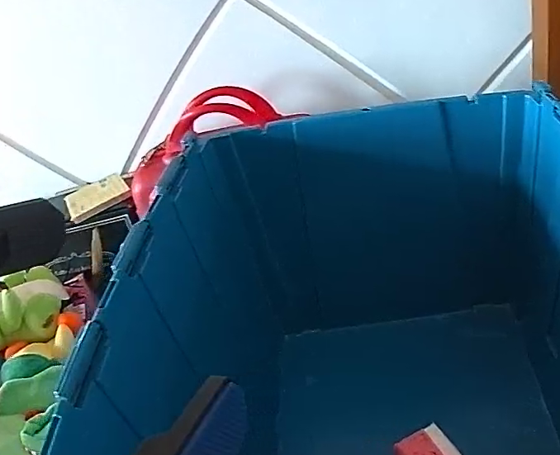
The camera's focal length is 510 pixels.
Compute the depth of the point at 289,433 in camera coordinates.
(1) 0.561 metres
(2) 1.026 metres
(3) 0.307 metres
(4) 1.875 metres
1
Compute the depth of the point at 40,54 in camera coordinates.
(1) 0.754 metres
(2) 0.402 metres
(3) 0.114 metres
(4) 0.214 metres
1
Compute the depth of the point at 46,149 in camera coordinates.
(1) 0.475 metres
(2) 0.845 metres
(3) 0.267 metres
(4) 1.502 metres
2
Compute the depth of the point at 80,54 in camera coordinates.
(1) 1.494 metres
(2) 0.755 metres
2
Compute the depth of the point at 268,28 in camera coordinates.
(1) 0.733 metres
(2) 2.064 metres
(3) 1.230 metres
1
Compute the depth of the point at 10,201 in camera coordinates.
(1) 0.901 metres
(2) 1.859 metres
1
